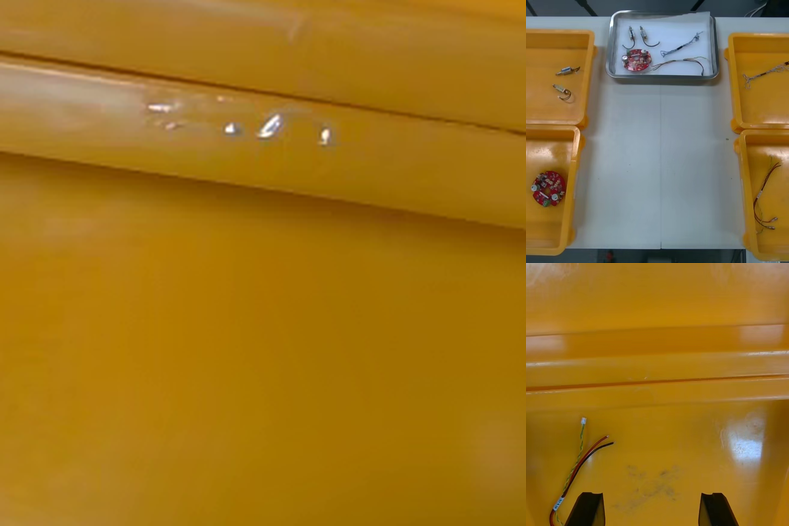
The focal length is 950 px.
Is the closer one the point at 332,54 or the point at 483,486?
the point at 332,54

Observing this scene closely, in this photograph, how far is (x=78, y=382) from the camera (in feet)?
0.765

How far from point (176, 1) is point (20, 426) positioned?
0.125m

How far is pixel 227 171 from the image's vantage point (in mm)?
160

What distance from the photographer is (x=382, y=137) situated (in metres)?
0.160

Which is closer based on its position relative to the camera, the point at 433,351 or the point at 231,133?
the point at 231,133

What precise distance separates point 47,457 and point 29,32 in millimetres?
122

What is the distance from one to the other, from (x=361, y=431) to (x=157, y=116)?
0.377 ft

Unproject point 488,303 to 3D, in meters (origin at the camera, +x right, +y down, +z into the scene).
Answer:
(0.055, 0.010, 0.234)

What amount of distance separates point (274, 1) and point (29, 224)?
3.69 inches

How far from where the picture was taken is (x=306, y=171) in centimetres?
16.1

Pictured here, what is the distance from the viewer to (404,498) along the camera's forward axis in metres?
0.245

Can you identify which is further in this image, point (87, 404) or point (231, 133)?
point (87, 404)

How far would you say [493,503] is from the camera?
24.7cm

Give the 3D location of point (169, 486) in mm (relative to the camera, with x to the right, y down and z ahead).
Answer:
(-24, 58, 241)

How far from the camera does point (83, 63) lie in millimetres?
155

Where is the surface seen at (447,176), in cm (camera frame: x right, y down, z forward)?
(3.0, -1.4, 16.2)

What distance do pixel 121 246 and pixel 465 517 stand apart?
0.375 ft

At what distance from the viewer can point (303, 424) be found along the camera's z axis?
0.239 meters

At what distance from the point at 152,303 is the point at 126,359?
1.6 cm

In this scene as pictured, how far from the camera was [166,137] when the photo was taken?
0.157 metres
